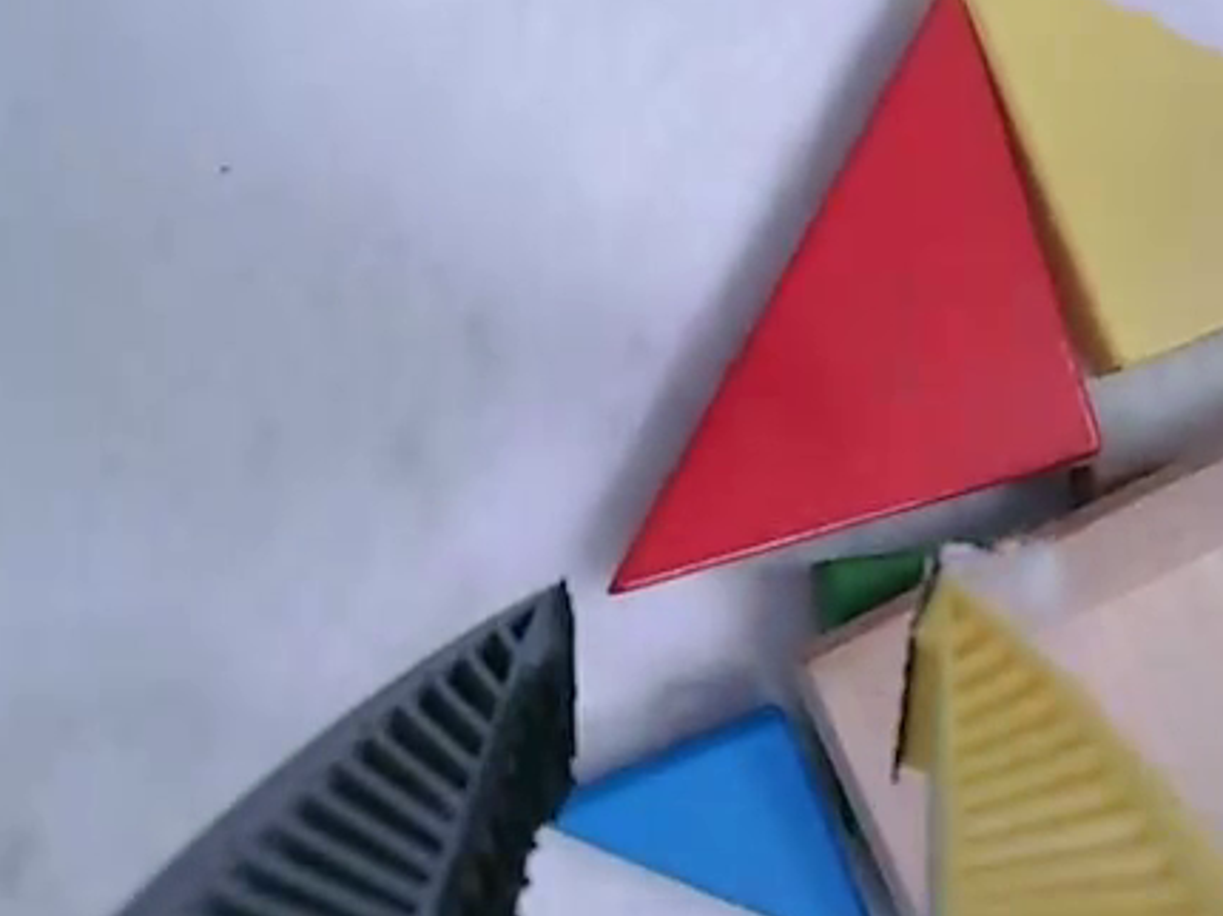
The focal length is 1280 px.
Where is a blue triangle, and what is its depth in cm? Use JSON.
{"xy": [735, 820], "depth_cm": 16.0}
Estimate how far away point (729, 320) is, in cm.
17.6
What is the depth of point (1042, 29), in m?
0.18
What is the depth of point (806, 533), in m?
0.16
